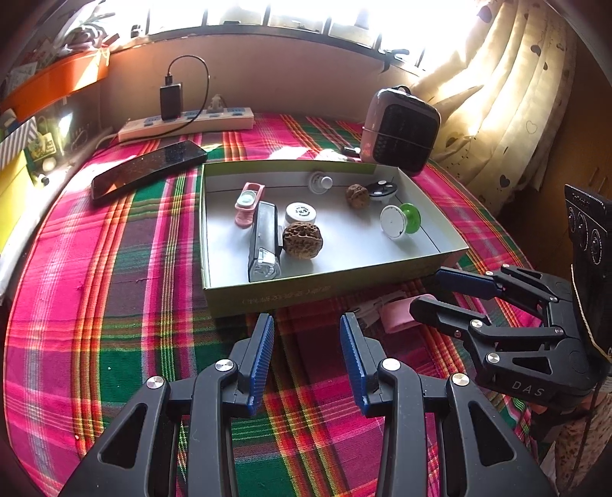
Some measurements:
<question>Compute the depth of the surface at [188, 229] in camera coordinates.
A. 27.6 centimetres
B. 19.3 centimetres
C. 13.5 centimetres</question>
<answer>B</answer>
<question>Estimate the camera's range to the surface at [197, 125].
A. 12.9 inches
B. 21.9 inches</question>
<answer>A</answer>
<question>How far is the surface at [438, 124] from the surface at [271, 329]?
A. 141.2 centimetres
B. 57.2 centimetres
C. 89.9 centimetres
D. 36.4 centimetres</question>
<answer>D</answer>
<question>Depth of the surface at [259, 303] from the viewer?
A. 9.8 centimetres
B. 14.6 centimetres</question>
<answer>B</answer>
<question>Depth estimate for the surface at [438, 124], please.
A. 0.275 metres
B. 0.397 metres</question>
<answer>A</answer>
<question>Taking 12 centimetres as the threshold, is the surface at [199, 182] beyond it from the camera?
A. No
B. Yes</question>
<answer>B</answer>
